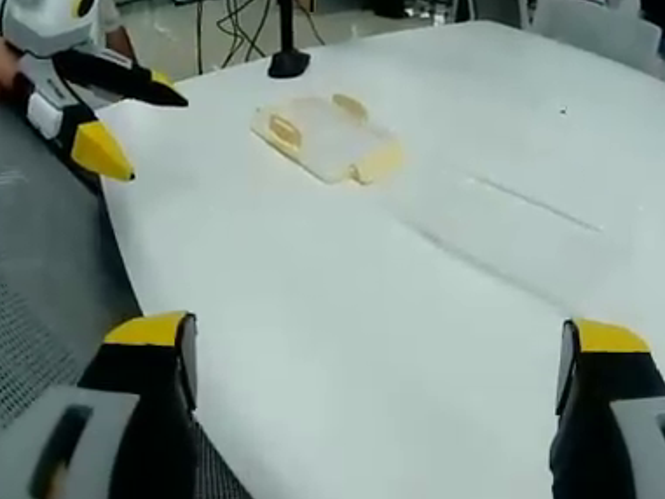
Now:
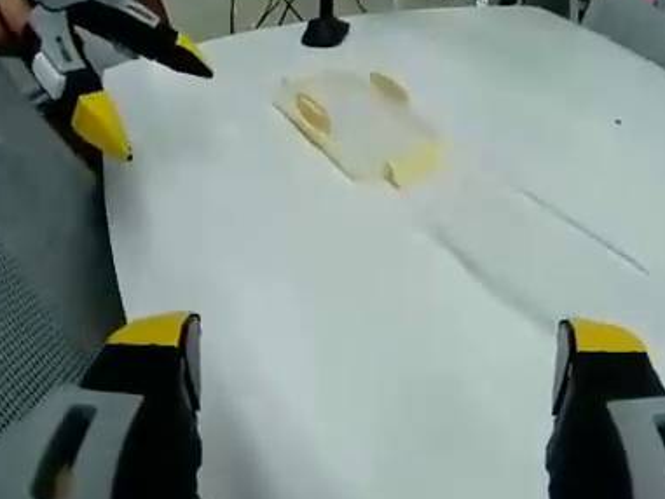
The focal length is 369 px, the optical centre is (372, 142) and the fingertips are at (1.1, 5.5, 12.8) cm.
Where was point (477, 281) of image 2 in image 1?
[446, 254]
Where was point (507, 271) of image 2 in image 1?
[472, 244]
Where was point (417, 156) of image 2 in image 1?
[381, 157]
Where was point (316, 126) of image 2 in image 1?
[289, 141]
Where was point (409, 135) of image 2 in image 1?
[373, 141]
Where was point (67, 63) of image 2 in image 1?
[61, 100]
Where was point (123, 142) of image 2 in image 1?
[123, 163]
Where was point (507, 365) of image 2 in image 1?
[483, 326]
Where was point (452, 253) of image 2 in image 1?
[422, 235]
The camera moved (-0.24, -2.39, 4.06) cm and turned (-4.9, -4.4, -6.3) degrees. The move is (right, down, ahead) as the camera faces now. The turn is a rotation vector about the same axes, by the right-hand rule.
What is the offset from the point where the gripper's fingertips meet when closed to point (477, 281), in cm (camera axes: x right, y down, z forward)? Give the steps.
In image 1: (446, 254)
Lens distortion: too large to triangulate
Depth by eye ≈ 23.0 cm
Right of the camera ≈ 7.1 cm
Down from the camera ≈ 9.5 cm
From the fingertips = (right, down, depth) − fingertips = (7.1, 9.5, 23.0) − (1.1, 5.5, 12.8) = (6.0, 4.0, 10.2) cm
Between the fingers? no
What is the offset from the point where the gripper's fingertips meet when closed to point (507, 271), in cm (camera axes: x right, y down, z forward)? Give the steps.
In image 1: (472, 244)
Lens distortion: too large to triangulate
Depth by eye ≈ 23.8 cm
Right of the camera ≈ 9.6 cm
Down from the camera ≈ 9.2 cm
From the fingertips = (right, down, depth) − fingertips = (9.6, 9.2, 23.8) − (1.1, 5.5, 12.8) = (8.5, 3.7, 11.0) cm
Between the fingers? no
